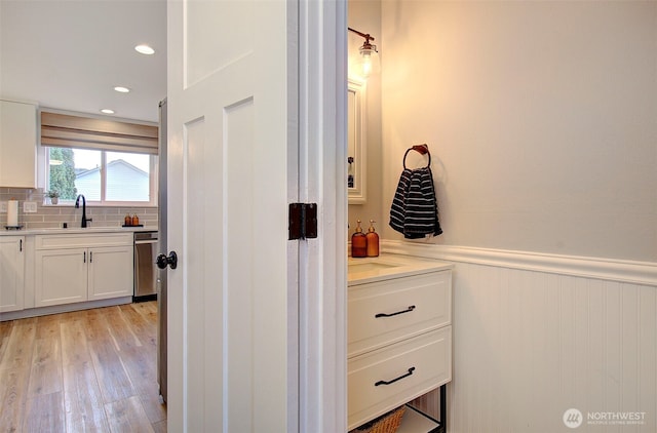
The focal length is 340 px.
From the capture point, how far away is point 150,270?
161 inches

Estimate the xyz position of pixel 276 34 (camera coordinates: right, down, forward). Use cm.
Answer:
(-12, -41, 78)

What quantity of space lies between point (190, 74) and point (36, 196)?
12.9ft

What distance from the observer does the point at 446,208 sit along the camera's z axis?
1698 mm

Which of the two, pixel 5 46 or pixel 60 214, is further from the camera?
pixel 60 214

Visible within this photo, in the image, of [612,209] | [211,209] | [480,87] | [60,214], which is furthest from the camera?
[60,214]

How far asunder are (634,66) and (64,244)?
457cm

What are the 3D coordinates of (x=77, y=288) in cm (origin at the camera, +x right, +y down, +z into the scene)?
(-269, 77, 367)

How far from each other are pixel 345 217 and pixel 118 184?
4516 millimetres

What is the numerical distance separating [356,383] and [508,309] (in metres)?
0.75

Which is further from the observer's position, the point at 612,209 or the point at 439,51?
the point at 439,51

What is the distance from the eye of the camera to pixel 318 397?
2.63 feet

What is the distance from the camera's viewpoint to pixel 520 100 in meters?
1.43

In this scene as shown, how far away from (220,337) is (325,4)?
906mm

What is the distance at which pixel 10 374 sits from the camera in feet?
7.38

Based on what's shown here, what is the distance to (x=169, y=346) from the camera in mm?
1259

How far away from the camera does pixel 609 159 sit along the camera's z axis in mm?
1203

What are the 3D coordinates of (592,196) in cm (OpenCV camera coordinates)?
(96, -7, 124)

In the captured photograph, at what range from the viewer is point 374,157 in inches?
77.1

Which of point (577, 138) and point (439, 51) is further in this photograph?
point (439, 51)

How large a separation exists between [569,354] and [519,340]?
0.17m

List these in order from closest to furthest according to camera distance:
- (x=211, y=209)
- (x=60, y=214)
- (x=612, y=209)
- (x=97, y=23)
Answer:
1. (x=211, y=209)
2. (x=612, y=209)
3. (x=97, y=23)
4. (x=60, y=214)

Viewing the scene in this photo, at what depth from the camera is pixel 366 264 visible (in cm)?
175
